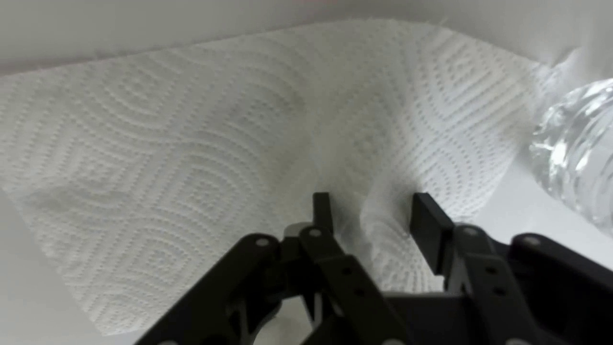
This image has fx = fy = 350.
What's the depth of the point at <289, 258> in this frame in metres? About 0.119 m
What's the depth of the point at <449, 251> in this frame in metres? About 0.124 m
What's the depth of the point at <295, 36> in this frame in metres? About 0.144 m
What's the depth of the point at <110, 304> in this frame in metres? About 0.193 m
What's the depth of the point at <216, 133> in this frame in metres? About 0.156 m
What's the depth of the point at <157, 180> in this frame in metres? About 0.162 m
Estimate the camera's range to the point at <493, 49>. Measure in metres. About 0.147 m
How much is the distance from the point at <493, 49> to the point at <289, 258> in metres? About 0.120 m
